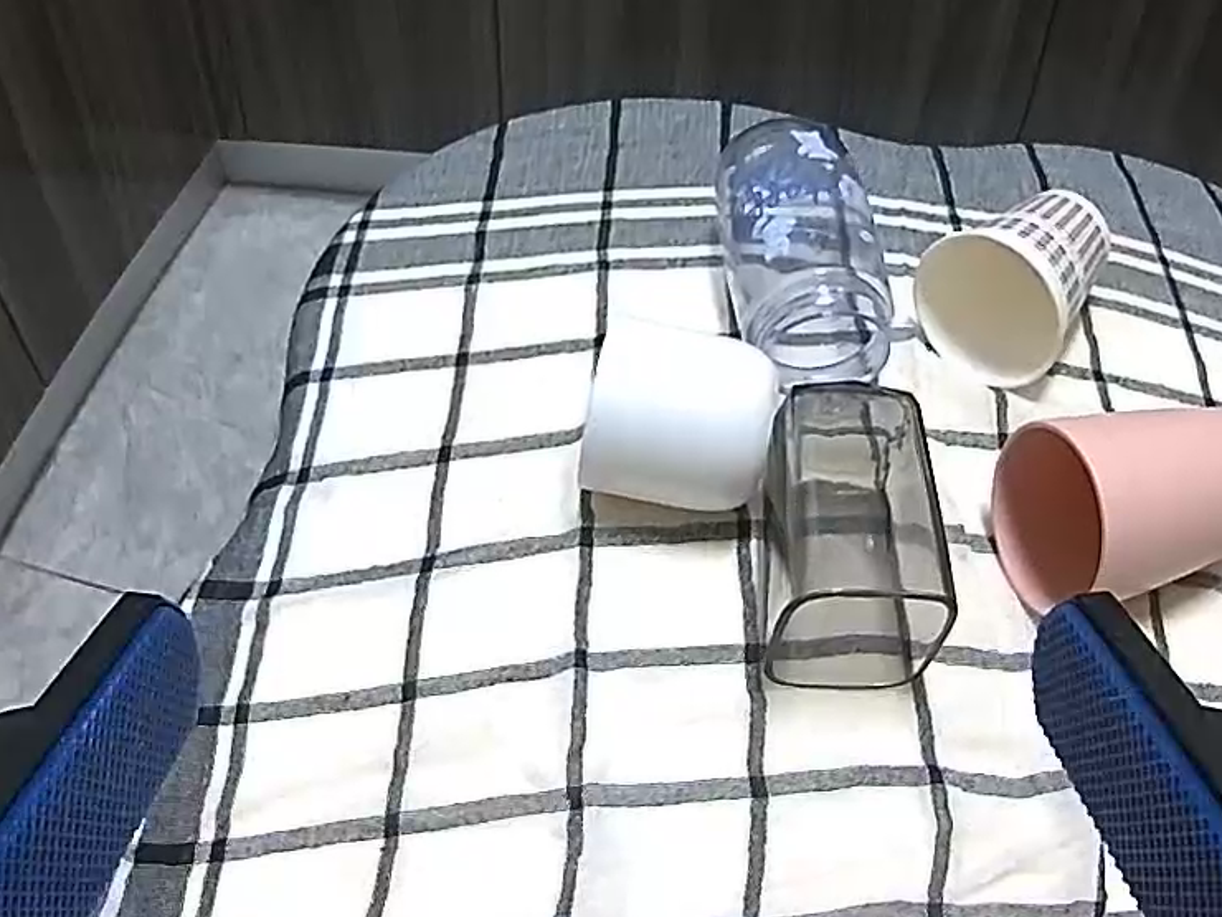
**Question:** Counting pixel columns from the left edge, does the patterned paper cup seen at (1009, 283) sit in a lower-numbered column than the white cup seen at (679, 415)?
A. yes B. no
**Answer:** B.

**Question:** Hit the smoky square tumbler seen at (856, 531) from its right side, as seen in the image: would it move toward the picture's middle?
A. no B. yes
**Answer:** B.

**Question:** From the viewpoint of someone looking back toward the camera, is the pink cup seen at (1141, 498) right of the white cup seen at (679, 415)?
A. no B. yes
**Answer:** A.

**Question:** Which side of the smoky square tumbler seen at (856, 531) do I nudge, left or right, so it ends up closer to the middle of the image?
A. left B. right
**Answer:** B.

